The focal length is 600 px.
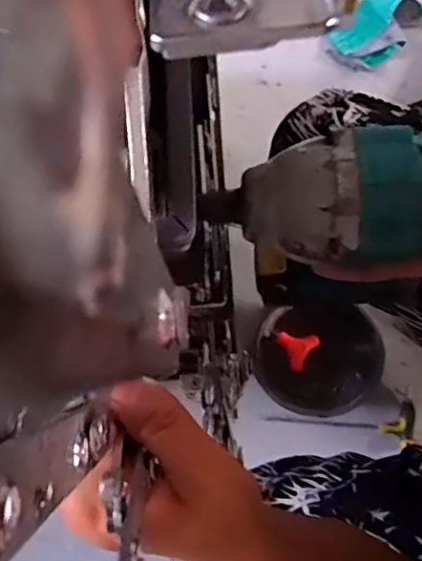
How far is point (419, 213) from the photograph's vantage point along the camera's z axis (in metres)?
0.25

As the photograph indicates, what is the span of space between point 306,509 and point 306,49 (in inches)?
29.41

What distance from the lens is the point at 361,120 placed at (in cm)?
62.4

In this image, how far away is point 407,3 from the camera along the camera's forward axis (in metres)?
1.00

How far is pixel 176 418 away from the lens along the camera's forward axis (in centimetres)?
22.8

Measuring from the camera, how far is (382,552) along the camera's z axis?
14.99 inches

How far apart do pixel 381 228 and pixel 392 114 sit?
0.44m

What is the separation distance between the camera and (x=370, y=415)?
0.85 m

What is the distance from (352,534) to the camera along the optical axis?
38.5 cm

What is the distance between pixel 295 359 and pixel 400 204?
608mm

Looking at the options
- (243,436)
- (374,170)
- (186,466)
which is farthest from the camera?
(243,436)

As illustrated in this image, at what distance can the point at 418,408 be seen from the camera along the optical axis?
865mm

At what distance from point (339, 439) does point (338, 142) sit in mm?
665

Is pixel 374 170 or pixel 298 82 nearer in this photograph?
pixel 374 170

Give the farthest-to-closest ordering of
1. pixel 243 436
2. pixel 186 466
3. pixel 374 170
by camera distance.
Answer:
pixel 243 436 > pixel 374 170 > pixel 186 466

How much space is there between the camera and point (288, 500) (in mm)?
577

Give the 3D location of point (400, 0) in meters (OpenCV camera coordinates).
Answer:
(0.302, -0.447, 0.994)

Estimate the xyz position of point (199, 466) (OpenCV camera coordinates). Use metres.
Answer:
(-0.005, 0.072, 0.228)

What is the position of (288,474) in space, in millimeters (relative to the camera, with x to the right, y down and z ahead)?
(80, 200, 607)

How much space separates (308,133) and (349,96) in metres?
0.06

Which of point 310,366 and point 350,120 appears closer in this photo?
point 350,120

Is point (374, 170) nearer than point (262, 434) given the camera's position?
Yes

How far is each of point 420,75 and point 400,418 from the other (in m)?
0.56
